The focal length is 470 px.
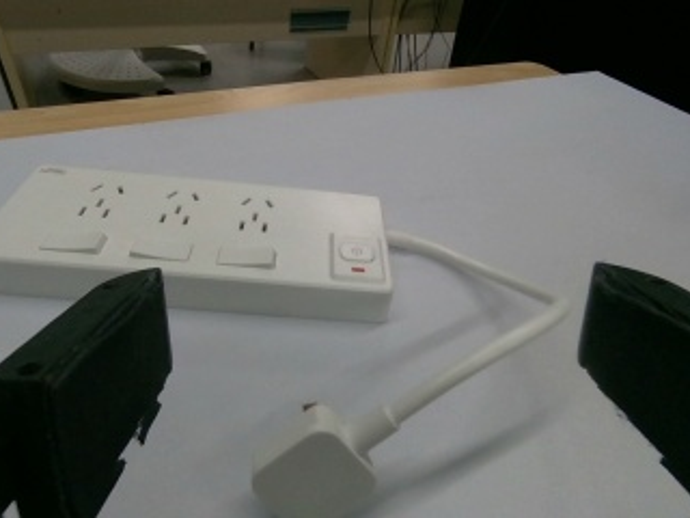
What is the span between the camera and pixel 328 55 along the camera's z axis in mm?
1976

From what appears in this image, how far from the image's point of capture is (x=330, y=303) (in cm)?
24.5

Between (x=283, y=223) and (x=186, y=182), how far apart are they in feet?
0.231

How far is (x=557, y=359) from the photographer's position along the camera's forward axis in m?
0.255

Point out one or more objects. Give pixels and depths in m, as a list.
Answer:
- plug (313, 473): 0.156 m
- strip (180, 244): 0.242 m

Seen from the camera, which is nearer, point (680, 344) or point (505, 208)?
point (680, 344)

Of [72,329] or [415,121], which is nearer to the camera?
[72,329]

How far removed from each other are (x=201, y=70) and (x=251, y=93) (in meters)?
1.655

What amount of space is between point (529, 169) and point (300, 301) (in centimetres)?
27.1

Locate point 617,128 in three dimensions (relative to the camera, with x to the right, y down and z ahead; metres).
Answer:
(0.293, -0.140, 0.513)

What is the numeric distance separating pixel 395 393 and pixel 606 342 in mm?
149

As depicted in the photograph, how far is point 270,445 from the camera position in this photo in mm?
159

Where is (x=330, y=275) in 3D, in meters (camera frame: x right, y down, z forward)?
(-0.008, 0.008, 0.244)

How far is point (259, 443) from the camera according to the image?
0.196 metres

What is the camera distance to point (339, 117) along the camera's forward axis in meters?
0.441

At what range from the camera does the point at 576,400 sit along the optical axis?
237 mm

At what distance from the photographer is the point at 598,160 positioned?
0.446 metres

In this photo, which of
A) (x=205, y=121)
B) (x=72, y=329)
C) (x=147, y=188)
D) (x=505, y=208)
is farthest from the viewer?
(x=205, y=121)
